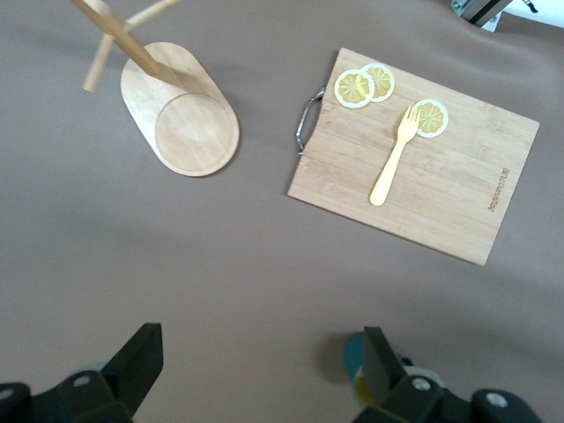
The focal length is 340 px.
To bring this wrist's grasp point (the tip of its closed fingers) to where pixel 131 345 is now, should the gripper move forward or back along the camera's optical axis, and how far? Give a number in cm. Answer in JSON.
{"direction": "back", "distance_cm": 3.6}

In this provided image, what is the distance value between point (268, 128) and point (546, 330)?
1.832ft

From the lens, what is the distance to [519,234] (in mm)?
546

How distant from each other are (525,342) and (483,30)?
50.1 centimetres

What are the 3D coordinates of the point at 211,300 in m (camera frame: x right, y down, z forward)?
(-0.117, 0.136, 0.542)

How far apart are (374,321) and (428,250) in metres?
0.14

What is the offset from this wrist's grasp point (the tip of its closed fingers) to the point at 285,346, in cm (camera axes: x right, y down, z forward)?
(1.1, 14.8, 38.2)

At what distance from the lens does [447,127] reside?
520 millimetres

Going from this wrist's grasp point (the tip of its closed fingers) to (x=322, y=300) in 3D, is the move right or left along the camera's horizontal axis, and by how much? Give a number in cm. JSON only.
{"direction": "right", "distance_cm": 7.0}

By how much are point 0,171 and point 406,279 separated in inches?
26.12

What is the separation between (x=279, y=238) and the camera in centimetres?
54.2

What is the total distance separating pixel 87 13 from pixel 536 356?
2.567 feet

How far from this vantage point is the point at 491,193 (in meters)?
0.53

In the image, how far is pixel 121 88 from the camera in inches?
20.52

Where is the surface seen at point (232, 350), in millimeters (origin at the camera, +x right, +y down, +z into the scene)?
(-84, 216, 545)

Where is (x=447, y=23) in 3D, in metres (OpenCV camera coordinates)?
(0.248, -0.293, 0.516)

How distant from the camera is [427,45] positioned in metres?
0.52

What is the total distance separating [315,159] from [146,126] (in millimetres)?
264

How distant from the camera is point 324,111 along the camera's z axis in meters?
0.52

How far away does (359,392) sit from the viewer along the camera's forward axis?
18.08 inches

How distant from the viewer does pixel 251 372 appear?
547 mm

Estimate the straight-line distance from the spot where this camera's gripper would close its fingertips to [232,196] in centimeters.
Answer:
39.2
